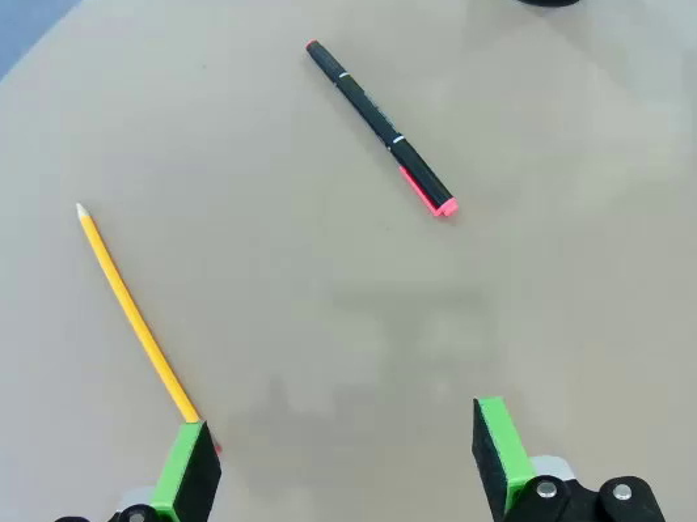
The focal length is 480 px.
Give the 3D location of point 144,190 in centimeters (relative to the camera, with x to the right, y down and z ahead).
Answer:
(-12.8, -4.6, 27.9)

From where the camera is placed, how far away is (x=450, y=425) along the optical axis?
23.5 cm

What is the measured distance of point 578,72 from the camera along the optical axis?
25.5cm

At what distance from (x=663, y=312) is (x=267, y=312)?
0.739 feet

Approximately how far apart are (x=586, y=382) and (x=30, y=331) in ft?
1.160

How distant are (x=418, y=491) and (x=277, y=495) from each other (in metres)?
0.079

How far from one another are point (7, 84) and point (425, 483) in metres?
0.444

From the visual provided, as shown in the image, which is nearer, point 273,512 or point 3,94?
point 273,512

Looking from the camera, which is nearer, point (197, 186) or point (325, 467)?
point (325, 467)

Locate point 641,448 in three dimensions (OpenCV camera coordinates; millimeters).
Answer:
(166, 103, 218)

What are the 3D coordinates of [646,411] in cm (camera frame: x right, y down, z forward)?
(16.8, 8.2, 22.1)

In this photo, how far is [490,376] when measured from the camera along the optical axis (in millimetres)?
236

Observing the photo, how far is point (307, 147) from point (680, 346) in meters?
0.246

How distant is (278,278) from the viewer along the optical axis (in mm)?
259

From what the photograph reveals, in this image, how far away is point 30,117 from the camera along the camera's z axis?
306mm

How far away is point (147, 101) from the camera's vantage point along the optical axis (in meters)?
0.289

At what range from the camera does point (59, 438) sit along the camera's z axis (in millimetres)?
262

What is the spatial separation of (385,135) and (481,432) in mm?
172

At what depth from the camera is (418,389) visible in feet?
0.789

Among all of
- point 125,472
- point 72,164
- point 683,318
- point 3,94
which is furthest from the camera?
point 3,94

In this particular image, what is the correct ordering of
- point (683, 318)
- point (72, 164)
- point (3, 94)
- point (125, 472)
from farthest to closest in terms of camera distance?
1. point (3, 94)
2. point (72, 164)
3. point (125, 472)
4. point (683, 318)

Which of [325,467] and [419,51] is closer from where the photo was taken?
[325,467]

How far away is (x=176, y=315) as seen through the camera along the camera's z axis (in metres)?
0.264
